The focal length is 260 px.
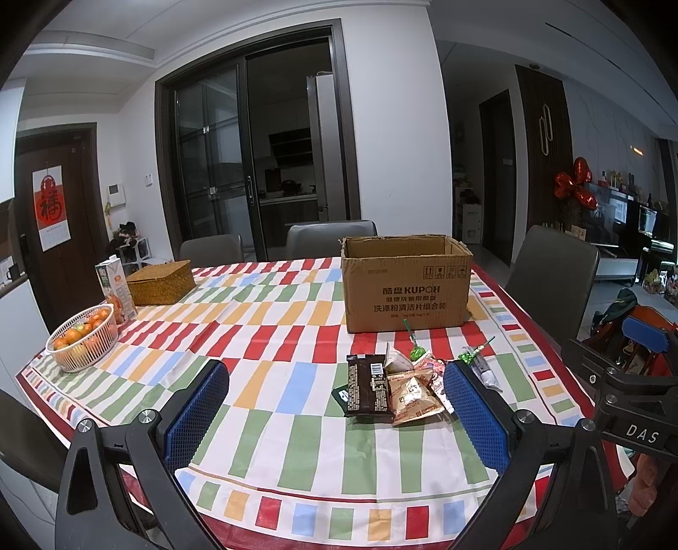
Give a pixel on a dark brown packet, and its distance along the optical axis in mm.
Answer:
(368, 387), 324 mm

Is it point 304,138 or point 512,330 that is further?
point 304,138

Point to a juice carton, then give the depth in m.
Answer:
[116, 292], 0.560 m

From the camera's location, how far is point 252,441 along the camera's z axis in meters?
0.277

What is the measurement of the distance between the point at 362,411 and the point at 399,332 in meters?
0.216

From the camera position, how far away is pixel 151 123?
140.8cm

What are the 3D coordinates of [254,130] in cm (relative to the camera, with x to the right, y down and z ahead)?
(-123.4, -238.2, 327.8)

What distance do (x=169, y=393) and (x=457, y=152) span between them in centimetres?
463.2

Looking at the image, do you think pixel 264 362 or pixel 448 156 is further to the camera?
pixel 448 156

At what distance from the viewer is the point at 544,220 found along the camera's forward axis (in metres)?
1.976

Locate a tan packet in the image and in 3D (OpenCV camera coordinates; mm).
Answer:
(412, 397), at (95, 136, 293)

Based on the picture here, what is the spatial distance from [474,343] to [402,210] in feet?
4.174

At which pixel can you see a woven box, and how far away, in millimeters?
(162, 281), 655 millimeters

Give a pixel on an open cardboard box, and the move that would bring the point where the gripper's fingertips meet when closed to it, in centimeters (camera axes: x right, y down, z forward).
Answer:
(406,284), offset (12.0, -4.1, 30.0)

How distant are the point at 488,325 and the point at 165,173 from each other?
7.432 feet

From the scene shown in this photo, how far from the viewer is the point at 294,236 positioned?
3.411 ft

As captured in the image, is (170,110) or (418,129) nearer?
(418,129)

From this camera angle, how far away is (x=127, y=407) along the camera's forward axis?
0.305 metres

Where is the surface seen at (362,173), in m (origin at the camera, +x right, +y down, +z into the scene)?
(0.162, -0.694, 1.468)

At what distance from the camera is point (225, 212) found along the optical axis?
1.807 metres

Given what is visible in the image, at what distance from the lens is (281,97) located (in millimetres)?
2960

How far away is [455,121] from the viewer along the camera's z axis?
10.825ft
